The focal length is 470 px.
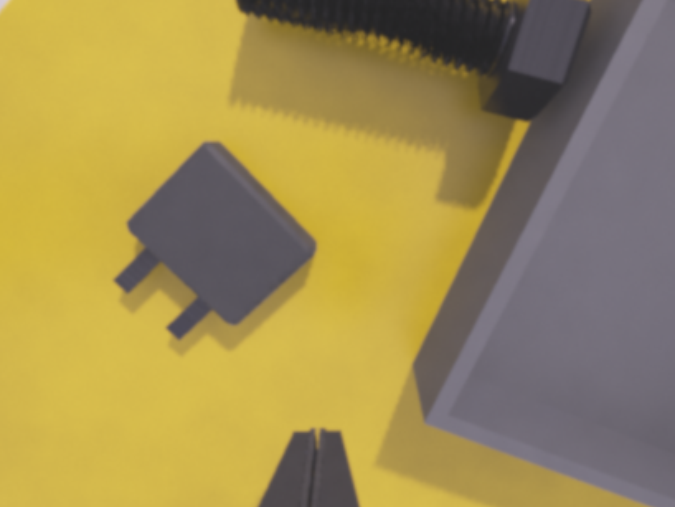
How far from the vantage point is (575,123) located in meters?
0.111

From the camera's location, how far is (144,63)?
145 millimetres

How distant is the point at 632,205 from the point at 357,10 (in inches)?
4.03

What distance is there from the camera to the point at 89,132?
0.495ft

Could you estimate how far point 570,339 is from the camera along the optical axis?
15.6 cm

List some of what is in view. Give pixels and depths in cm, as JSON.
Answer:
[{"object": "tray", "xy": [639, 255], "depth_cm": 14.8}, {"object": "bolt", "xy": [443, 23], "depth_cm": 11.5}, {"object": "plug", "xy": [217, 238], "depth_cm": 14.2}]

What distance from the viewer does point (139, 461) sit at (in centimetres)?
18.1

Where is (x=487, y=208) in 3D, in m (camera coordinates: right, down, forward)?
(0.049, -0.014, 0.150)

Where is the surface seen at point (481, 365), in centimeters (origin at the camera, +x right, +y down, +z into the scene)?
(5.0, 3.9, 16.1)

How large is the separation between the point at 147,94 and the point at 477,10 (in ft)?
0.322

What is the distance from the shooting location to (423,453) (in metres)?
0.174

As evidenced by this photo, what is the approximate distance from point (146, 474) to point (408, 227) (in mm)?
137

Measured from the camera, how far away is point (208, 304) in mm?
148

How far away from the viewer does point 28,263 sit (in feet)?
0.535

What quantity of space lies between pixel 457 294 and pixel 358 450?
74 mm
